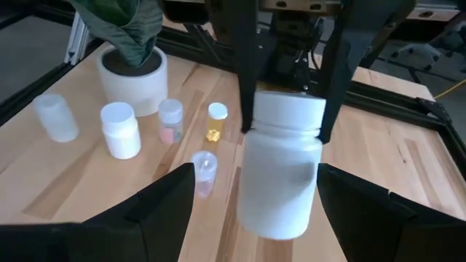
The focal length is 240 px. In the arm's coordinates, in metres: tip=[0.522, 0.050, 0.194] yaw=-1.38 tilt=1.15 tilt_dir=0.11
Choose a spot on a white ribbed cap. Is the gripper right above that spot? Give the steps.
White ribbed cap: at (287, 110)
Going straight down, the gripper lands at: (252, 188)
Error right in the image ≈ 0.009 m
Error up in the image ≈ 0.020 m
Image right, in the arm's axes = (cos(yaw), sin(yaw)) = (cos(-1.38), sin(-1.38)) = (0.190, -0.982)
Image up, in the arm's axes = (-sin(yaw), cos(yaw)) = (0.982, 0.190)
Move = error right × image right + error up × image up = 0.009 × (0.190, -0.982) + 0.020 × (0.982, 0.190) = (0.021, -0.005) m
New position = tip + move = (0.522, 0.050) + (0.021, -0.005) = (0.543, 0.045) m
Length of the move = √(0.021² + (-0.005)²) = 0.022 m
Lined up (within 0.02 m)? 0.022 ≥ 0.02, so no
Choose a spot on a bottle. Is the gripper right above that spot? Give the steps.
Bottle: at (284, 145)
Going straight down, the gripper lands at: (252, 188)
Error right in the image ≈ 0.010 m
Error up in the image ≈ 0.010 m
Image right, in the arm's axes = (cos(yaw), sin(yaw)) = (cos(-1.38), sin(-1.38)) = (0.190, -0.982)
Image up, in the arm's axes = (-sin(yaw), cos(yaw)) = (0.982, 0.190)
Move = error right × image right + error up × image up = 0.010 × (0.190, -0.982) + 0.010 × (0.982, 0.190) = (0.012, -0.008) m
New position = tip + move = (0.522, 0.050) + (0.012, -0.008) = (0.534, 0.042) m
Length of the move = √(0.012² + (-0.008)²) = 0.014 m
Lined up (within 0.02 m)? 0.014 < 0.02, so yes
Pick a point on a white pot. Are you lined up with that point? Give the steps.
White pot: at (141, 91)
Going straight down, the gripper lands at: (252, 188)
Error right in the image ≈ -0.125 m
Error up in the image ≈ 0.207 m
Image right, in the arm's axes = (cos(yaw), sin(yaw)) = (cos(-1.38), sin(-1.38)) = (0.190, -0.982)
Image up, in the arm's axes = (-sin(yaw), cos(yaw)) = (0.982, 0.190)
Move = error right × image right + error up × image up = -0.125 × (0.190, -0.982) + 0.207 × (0.982, 0.190) = (0.180, 0.162) m
New position = tip + move = (0.522, 0.050) + (0.180, 0.162) = (0.702, 0.212) m
Length of the move = √(0.180² + 0.162²) = 0.242 m
Lined up (within 0.02 m)? 0.242 ≥ 0.02, so no
